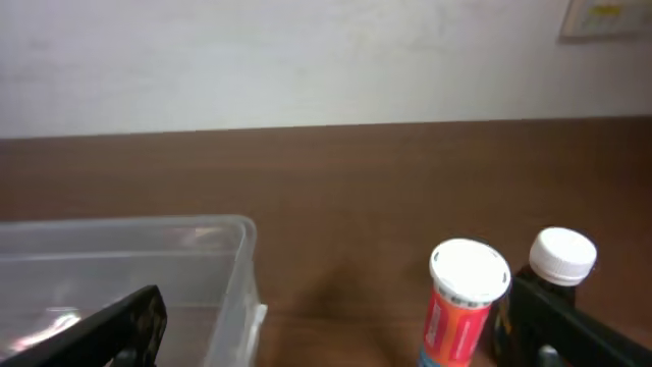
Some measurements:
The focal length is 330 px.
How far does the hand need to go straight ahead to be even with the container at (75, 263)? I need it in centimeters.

14.9 centimeters

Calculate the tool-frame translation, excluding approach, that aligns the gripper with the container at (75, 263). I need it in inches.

8.2 inches left, 4.1 inches down

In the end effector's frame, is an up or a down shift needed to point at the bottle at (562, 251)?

Down

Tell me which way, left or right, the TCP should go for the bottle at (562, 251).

Right

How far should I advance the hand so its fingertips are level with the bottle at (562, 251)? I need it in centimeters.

8.3 centimeters

